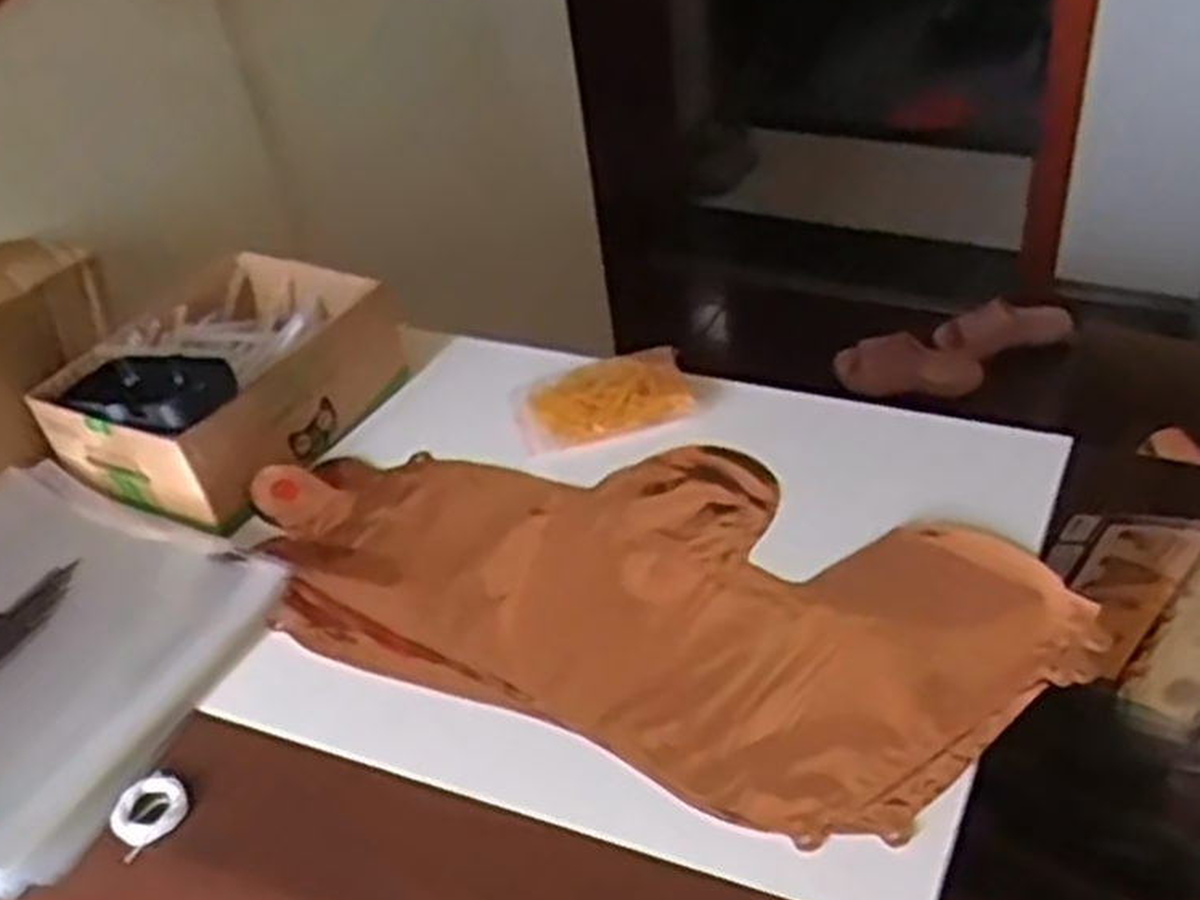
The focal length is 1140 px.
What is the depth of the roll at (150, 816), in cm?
52.7
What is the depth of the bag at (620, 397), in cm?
71.0
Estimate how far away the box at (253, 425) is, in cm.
70.9
